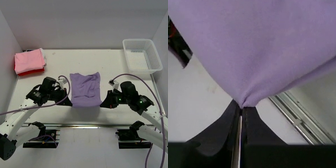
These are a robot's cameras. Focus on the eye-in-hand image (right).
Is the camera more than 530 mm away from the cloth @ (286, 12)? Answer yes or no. No.
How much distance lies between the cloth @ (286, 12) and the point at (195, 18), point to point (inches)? Approximately 3.9 in.
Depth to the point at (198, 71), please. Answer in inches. Approximately 17.9 in.
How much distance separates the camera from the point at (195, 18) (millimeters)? Approximately 191 mm.
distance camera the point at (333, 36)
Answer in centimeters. Approximately 22.2 cm.
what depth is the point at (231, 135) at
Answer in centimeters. Approximately 8.3 cm.
